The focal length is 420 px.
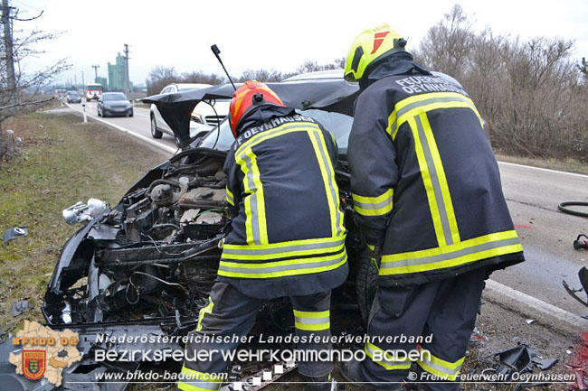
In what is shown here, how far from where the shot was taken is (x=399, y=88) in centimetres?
219

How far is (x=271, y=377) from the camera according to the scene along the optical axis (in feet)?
8.55

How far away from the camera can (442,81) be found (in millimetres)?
2312

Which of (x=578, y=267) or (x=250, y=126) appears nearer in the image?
(x=250, y=126)

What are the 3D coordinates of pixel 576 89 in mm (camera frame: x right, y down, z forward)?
(8582, -3213, 12734)

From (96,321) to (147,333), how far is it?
0.36 meters

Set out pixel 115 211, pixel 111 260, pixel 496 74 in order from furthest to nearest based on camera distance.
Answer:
pixel 496 74
pixel 115 211
pixel 111 260

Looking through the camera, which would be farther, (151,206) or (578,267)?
(578,267)

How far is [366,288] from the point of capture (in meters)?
2.63

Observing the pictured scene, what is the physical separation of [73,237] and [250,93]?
169 cm

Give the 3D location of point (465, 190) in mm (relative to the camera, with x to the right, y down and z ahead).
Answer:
(843, -22, 2062)

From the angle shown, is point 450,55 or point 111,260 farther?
point 450,55

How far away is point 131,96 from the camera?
57500mm

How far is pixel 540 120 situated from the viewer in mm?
12086

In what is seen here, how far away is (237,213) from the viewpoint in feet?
8.07

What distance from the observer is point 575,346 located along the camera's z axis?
9.53 feet

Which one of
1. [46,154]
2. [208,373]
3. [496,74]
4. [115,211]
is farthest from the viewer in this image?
[496,74]

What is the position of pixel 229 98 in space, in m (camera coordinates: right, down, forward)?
(-0.55, -0.83, 3.58)

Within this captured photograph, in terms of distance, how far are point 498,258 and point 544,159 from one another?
11131 mm

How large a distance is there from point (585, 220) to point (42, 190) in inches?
333

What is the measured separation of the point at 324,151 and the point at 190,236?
1197 millimetres

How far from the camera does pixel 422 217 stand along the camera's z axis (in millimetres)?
2117

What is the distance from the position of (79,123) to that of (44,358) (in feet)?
66.0
